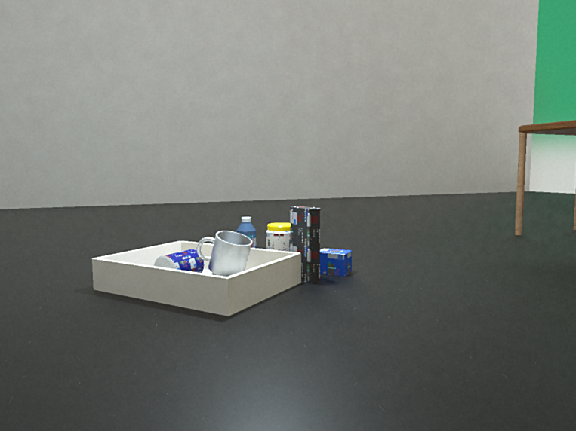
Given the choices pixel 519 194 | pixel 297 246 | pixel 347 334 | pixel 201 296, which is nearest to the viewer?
pixel 347 334

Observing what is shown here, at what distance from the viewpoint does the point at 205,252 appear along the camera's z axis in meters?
1.27

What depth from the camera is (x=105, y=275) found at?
105.1 centimetres

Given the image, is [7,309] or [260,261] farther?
[260,261]

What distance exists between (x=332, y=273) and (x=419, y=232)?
0.93m

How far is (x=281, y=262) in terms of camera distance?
1047 millimetres

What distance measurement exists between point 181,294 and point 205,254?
0.34 metres

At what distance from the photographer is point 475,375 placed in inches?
24.67

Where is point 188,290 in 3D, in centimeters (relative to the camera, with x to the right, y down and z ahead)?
(-20.4, 15.4, 92.6)

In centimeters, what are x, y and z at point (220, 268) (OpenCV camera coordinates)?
(-15.8, 12.4, 105.1)

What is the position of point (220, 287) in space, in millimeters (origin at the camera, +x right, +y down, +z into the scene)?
(-133, 141, 884)

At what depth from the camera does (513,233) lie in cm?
196.4

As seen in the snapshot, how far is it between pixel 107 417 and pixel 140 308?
420mm

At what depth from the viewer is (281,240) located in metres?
1.29

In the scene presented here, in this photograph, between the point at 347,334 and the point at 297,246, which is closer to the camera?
the point at 347,334

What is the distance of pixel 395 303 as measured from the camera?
962 millimetres

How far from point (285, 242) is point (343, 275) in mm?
196

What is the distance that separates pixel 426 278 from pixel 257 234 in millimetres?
932

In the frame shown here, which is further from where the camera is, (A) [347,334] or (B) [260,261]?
(B) [260,261]

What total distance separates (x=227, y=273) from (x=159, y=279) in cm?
16.0

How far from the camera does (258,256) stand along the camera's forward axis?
118.5 centimetres

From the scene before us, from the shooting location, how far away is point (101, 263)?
3.457 feet

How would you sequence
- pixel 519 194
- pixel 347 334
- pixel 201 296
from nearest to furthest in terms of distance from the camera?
pixel 347 334 → pixel 201 296 → pixel 519 194
